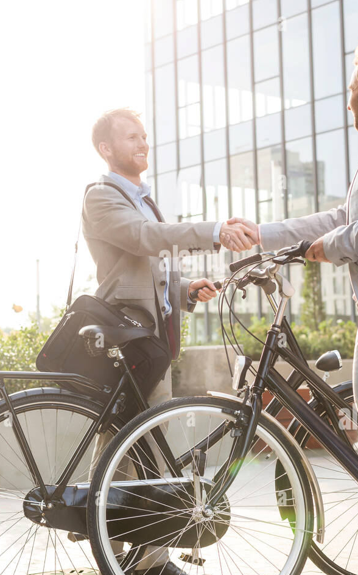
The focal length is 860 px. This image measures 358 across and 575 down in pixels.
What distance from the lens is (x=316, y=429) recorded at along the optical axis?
3.31 meters

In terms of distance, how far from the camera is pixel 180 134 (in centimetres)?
2971

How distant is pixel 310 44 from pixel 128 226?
23.1 m

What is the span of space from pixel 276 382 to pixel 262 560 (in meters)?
1.17

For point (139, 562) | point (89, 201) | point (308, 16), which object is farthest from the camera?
point (308, 16)

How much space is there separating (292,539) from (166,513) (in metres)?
0.48

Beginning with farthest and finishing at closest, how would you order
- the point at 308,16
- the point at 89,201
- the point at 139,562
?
the point at 308,16
the point at 89,201
the point at 139,562

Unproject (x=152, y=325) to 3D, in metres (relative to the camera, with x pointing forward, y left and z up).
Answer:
(3.69, 0.11, -0.16)

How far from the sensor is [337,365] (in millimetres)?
3589

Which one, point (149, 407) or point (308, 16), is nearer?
point (149, 407)

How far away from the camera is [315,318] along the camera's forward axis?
19844 mm

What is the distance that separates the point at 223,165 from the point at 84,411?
25.1 meters

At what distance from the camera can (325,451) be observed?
136 inches

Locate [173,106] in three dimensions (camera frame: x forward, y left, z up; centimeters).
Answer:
(3015, 20, 637)

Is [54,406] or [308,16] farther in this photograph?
[308,16]

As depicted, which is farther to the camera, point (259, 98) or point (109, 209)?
point (259, 98)

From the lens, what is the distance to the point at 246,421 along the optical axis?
3132mm

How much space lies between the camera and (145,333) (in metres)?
3.47

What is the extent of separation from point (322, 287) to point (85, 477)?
20211mm

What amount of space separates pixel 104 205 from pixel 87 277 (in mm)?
16351

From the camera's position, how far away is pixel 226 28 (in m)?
28.3

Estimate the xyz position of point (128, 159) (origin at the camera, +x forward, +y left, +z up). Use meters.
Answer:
(3.82, 0.22, 0.57)

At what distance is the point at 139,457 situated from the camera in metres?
3.27
